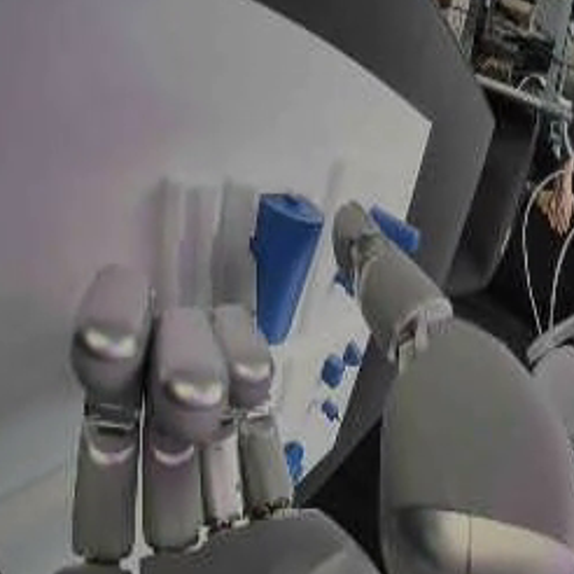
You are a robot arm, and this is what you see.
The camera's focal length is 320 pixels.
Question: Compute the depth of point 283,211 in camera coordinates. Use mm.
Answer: I'd estimate 139 mm.

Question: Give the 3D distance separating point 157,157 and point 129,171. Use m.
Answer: It's about 0.012 m.

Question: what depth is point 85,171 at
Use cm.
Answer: It's about 9.7 cm away.

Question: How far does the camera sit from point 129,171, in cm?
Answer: Point 129,171 sits about 11.0 cm away.

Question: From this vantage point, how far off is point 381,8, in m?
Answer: It's about 0.178 m away.

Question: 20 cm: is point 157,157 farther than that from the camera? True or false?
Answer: false

